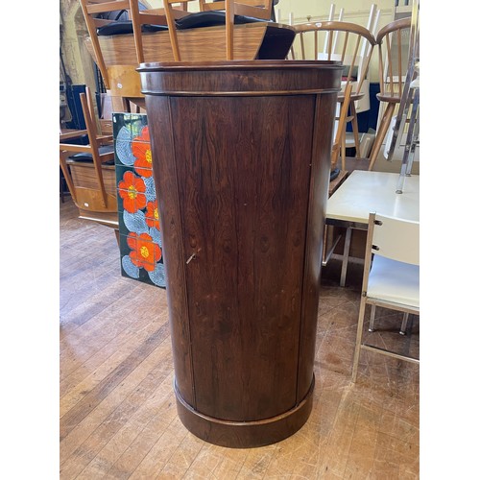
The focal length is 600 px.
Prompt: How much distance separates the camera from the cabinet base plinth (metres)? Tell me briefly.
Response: Along the camera's viewing axis, the cabinet base plinth is 2.36 m out.

